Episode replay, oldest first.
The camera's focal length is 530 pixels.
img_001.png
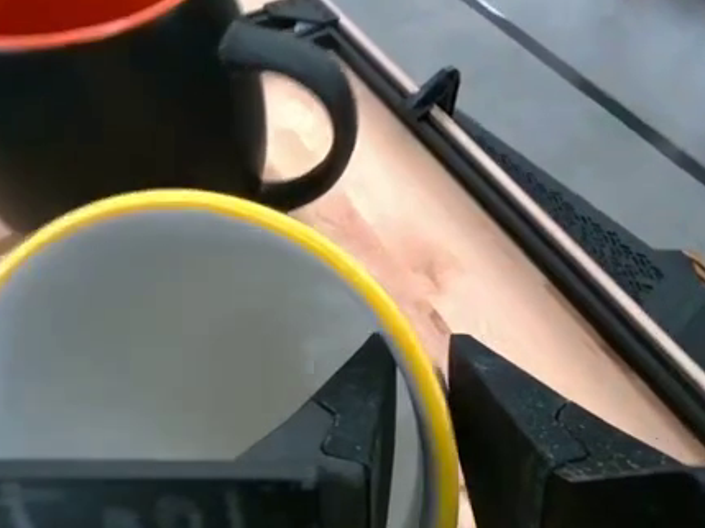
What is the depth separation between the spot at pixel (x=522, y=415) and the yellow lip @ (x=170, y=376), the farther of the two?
52 millimetres
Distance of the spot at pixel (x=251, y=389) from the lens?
122 millimetres
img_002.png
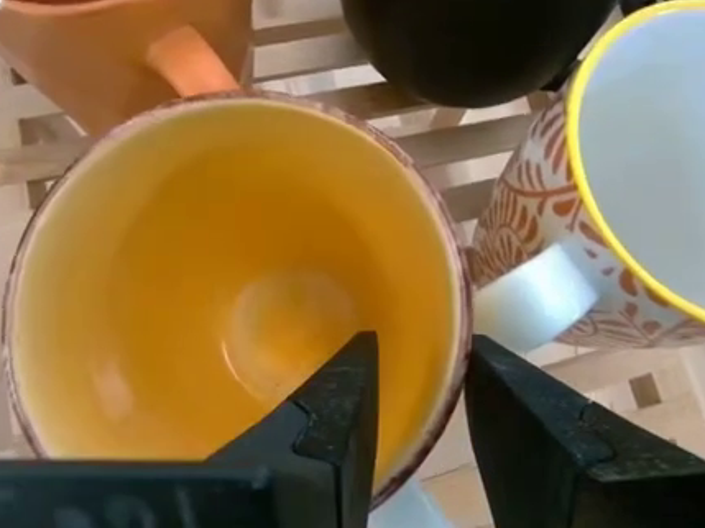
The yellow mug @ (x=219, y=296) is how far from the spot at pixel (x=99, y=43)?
70 millimetres
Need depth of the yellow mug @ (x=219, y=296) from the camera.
151 millimetres
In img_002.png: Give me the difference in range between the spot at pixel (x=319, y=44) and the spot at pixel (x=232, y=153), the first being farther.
114 millimetres
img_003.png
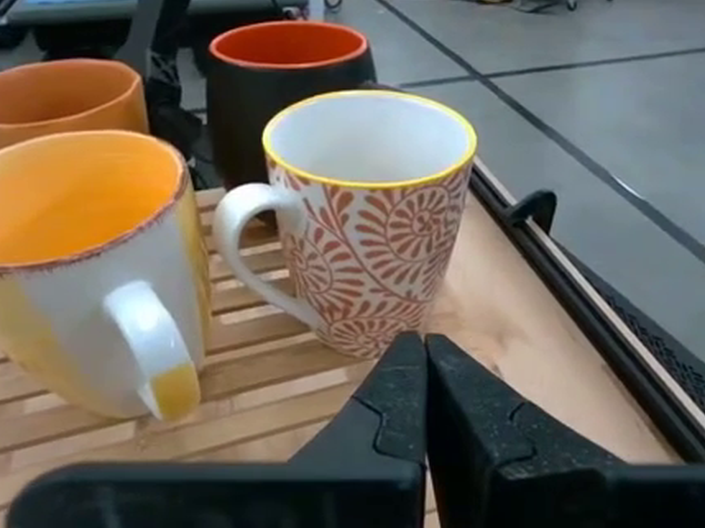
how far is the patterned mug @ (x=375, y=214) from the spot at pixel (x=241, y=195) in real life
50 millimetres
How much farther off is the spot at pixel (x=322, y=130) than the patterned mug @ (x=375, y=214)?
51 millimetres
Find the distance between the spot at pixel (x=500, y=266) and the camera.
568 millimetres
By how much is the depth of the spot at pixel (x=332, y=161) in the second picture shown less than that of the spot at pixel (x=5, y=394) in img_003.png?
131 millimetres
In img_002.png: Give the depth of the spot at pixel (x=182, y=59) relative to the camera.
136 millimetres
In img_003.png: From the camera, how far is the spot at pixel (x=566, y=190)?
2273 millimetres
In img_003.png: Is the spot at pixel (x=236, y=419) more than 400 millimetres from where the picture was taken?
no
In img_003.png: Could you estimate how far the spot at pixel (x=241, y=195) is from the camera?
198 millimetres
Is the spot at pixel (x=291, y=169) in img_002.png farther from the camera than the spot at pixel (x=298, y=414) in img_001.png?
yes
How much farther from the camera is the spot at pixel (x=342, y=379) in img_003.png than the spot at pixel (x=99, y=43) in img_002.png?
123 millimetres
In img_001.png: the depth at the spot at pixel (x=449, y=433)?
84 millimetres
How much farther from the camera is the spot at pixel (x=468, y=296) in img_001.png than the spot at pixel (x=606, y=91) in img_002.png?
283 millimetres
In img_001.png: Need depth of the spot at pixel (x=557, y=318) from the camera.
405 millimetres
